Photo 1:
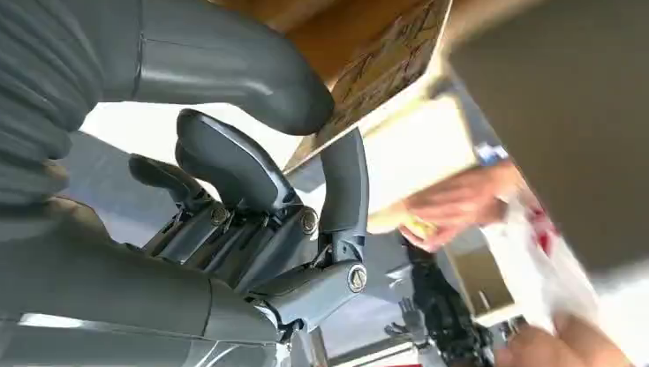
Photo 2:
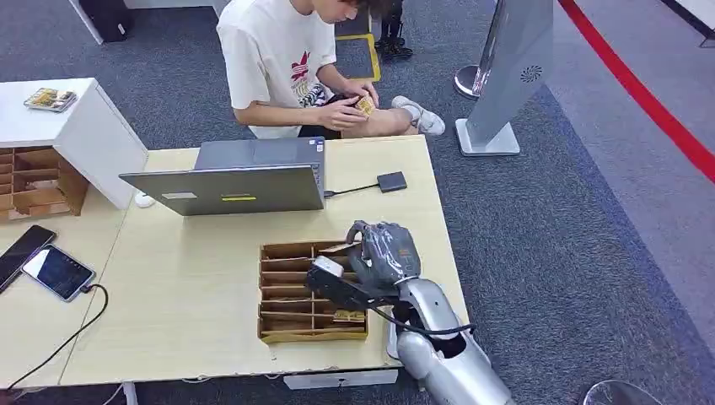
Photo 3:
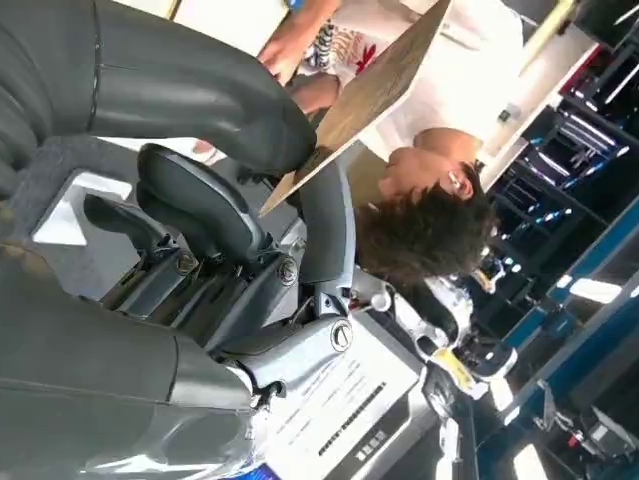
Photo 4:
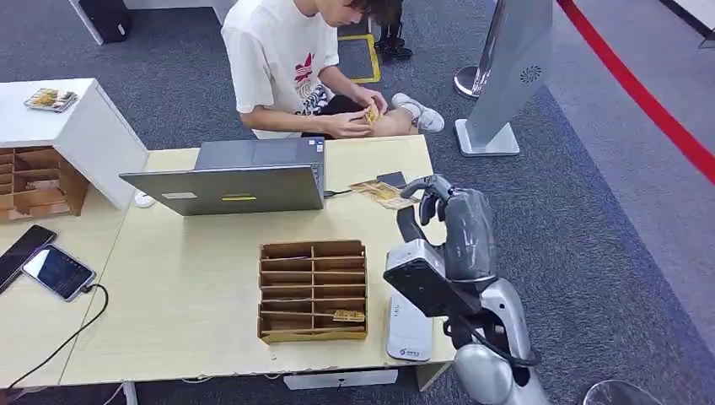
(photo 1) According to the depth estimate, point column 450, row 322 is 1879 mm from the camera.
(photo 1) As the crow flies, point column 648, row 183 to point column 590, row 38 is 135 mm.
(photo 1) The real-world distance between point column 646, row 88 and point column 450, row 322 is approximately 1870 mm.
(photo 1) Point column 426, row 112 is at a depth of 437 mm.
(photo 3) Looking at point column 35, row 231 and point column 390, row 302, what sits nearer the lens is point column 35, row 231.
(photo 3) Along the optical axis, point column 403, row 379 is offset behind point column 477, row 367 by 4804 mm.
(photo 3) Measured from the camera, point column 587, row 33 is 2561 mm away.
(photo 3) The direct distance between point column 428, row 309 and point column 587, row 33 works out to 1985 mm.
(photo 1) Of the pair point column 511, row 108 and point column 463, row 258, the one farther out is point column 463, row 258.
